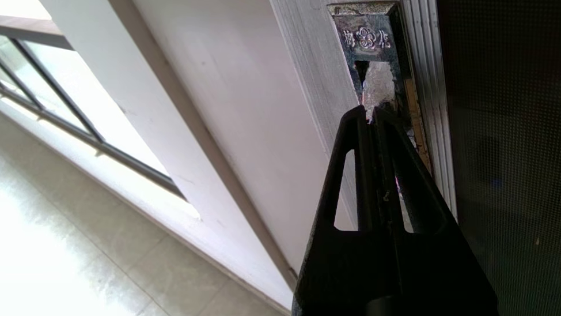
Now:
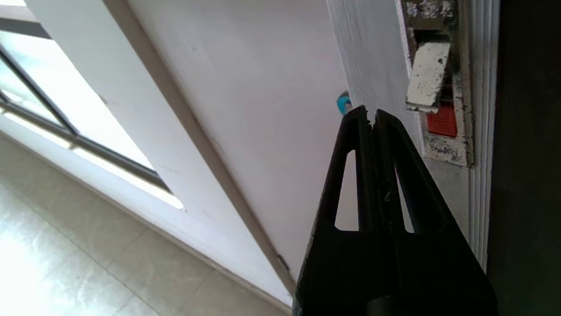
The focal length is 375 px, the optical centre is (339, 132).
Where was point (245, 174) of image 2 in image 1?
[256, 186]
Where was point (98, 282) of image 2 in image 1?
[119, 287]
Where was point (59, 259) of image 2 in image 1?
[83, 262]
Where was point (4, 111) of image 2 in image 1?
[39, 118]
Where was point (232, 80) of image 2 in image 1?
[239, 92]
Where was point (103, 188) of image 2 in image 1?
[126, 194]
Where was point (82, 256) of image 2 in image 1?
[104, 260]
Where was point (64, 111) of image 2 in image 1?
[90, 119]
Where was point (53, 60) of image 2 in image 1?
[78, 70]
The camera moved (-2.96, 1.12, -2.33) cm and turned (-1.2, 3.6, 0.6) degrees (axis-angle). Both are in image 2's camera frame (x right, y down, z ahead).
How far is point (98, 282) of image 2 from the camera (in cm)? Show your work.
Same point in image 1: (119, 287)
Lens distortion: small
Without the rotation = (119, 287) rotated by (1.2, -3.6, -0.6) degrees = (90, 286)
Parallax in x = 90 - 98 = -8 px, too small to triangulate
Estimated depth ~ 194.2 cm
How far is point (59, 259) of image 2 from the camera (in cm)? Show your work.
Same point in image 1: (83, 262)
Lens distortion: small
Without the rotation = (83, 262) rotated by (1.2, -3.6, -0.6) degrees = (50, 262)
Parallax in x = 50 - 59 = -9 px, too small to triangulate
Estimated depth ~ 213.5 cm
